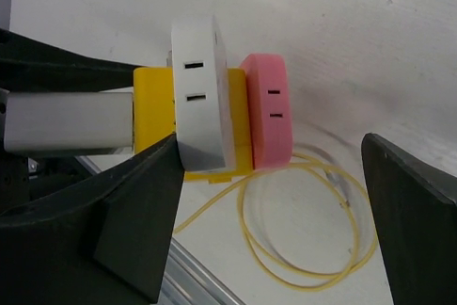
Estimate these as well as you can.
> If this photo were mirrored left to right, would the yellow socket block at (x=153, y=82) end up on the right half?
Yes
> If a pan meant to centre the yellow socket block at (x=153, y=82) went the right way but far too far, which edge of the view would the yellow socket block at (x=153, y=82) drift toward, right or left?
Right
